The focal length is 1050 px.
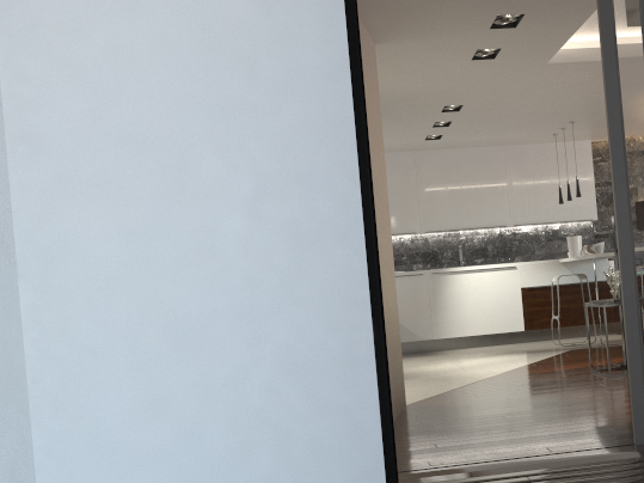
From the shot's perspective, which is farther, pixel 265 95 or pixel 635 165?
pixel 635 165

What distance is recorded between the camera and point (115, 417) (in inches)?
98.3

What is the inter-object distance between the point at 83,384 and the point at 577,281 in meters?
10.9

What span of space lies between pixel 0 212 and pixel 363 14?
14.6 ft

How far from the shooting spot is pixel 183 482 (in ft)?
8.17

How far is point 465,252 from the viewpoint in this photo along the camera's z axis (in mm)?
13462

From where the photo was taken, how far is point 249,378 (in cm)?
250

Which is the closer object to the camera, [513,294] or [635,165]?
[635,165]

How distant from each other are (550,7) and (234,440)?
4.79 meters

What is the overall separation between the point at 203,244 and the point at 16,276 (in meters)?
0.40

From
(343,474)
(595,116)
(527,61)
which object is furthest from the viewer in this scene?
(595,116)

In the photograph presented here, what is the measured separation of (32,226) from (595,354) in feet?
27.0

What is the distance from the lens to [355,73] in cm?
256

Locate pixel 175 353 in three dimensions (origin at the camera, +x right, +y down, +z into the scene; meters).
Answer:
(-0.33, 0.26, 2.50)

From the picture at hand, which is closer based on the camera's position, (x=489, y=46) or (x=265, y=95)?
(x=265, y=95)

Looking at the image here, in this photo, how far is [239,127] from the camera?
2.53m

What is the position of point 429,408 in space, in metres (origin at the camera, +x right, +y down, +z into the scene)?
(0.70, 1.11, 6.98)

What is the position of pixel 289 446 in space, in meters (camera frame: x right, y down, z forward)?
(-0.07, 0.48, 2.49)

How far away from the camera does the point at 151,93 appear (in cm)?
253

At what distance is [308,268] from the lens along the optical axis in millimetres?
2509

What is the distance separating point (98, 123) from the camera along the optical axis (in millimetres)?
2532

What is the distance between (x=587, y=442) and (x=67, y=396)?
9.95ft

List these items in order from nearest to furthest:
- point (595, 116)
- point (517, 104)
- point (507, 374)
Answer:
1. point (507, 374)
2. point (517, 104)
3. point (595, 116)
